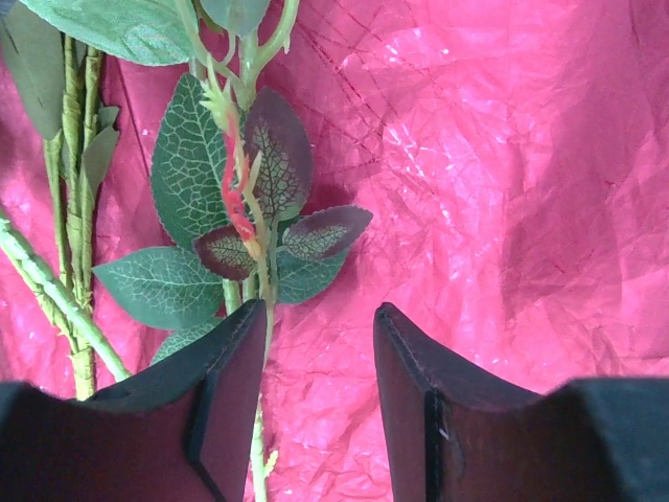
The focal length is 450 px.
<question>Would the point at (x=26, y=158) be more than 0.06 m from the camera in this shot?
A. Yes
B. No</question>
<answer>A. Yes</answer>
